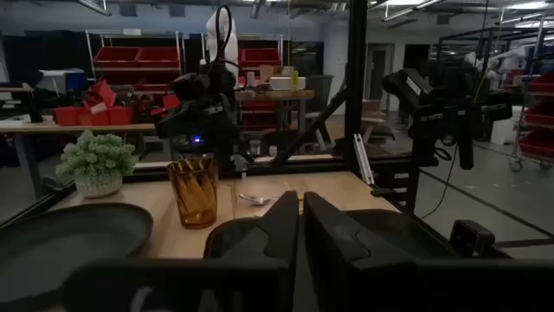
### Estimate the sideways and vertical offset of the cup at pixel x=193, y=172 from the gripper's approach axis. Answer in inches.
Move the gripper 6.4 in to the left and 5.3 in down.

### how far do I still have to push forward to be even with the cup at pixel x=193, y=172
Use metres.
0.358 m from the fingertips.

